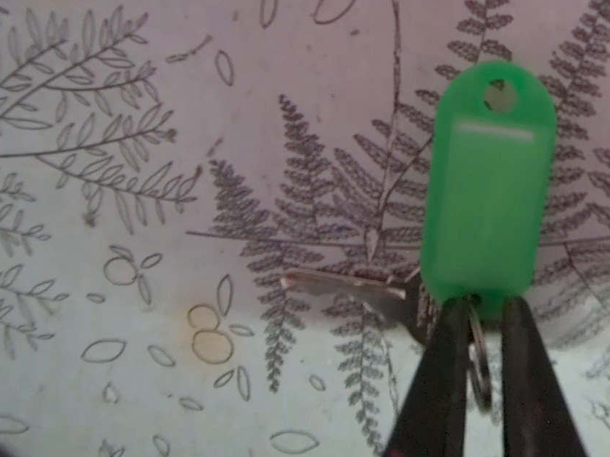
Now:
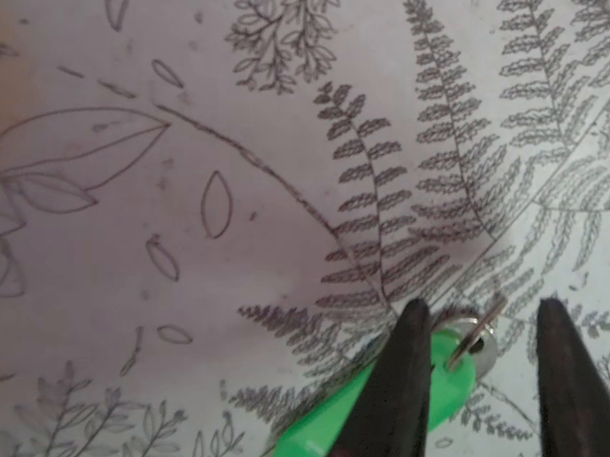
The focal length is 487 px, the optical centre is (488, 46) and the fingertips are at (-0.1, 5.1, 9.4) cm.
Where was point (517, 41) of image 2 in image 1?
out of view
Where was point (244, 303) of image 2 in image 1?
[288, 94]
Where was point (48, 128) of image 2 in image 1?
out of view
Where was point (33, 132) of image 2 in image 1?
out of view
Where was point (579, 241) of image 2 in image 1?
[574, 325]
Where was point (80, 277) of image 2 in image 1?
out of view
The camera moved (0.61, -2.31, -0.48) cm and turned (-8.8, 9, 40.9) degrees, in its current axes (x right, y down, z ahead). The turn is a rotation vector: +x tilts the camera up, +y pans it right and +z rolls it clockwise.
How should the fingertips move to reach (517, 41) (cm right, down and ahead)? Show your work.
Match in image 1: out of view, so can't triangulate
Depth ≈ 9.9 cm
Right of the camera = (x - centre x) · depth / focal length = (517 - 488) · 9.9 / 487 = 0.6 cm
Down from the camera = (y - centre y) · depth / focal length = (41 - 46) · 9.9 / 487 = -0.1 cm
From the fingertips = (right, down, depth) - fingertips = (0.6, -0.1, 9.9) - (-0.1, 5.1, 9.4) = (0.7, -5.2, 0.5) cm
Would closing now pinch that exact spot? no
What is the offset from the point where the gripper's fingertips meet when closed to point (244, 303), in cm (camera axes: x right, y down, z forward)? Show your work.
Match in image 1: (288, 94)
Lens distortion: small, but non-square pixels can throw off triangulation
Depth ≈ 9.6 cm
Right of the camera ≈ -4.8 cm
Down from the camera ≈ 4.7 cm
From the fingertips = (right, down, depth) - fingertips = (-4.8, 4.7, 9.6) - (-0.1, 5.1, 9.4) = (-4.7, -0.4, 0.2) cm
Would closing now pinch that exact spot? maybe
